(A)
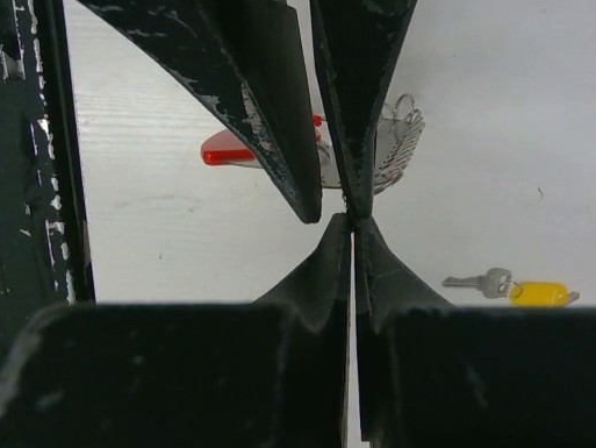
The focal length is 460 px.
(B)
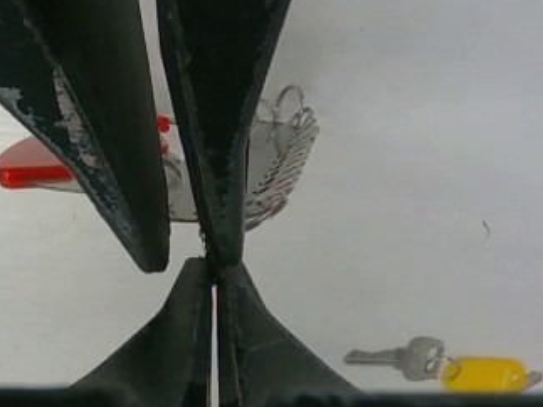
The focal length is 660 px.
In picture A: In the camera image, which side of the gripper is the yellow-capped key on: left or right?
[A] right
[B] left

A

